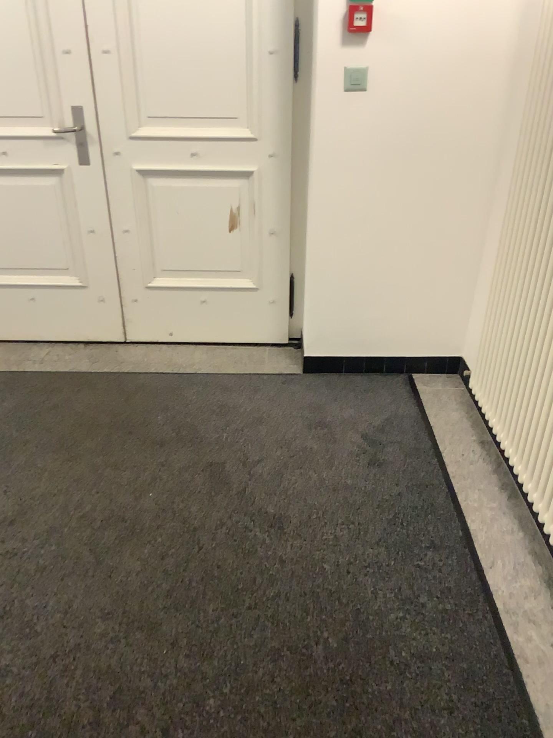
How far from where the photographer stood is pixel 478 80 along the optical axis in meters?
2.35

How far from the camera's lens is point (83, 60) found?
102 inches

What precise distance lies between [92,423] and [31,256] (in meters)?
0.99

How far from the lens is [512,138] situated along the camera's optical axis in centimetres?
205

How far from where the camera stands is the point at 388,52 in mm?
2297

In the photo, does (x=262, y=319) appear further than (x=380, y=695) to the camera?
Yes

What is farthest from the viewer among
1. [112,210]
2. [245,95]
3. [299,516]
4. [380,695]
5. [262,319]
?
[262,319]

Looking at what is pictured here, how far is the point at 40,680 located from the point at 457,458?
5.20 feet

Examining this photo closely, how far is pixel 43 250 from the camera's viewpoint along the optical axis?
2994 millimetres

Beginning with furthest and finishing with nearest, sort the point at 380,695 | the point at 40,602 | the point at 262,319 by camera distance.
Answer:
the point at 262,319
the point at 40,602
the point at 380,695

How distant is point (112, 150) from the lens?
275 cm

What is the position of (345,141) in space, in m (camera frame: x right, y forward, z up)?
(0.28, 2.44, 0.88)

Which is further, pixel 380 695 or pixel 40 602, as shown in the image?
pixel 40 602

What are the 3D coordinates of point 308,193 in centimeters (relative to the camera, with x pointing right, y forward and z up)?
(14, 257, 70)

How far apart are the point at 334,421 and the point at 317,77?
137cm

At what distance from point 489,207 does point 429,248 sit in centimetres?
29

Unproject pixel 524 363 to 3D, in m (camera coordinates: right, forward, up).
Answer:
(0.81, 1.99, -0.01)

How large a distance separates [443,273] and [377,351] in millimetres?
481

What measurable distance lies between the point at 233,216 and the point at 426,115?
973mm

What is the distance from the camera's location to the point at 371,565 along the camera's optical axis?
6.17ft

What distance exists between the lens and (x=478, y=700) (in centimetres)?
150

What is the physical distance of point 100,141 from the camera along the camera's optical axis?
108 inches

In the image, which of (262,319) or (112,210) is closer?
(112,210)
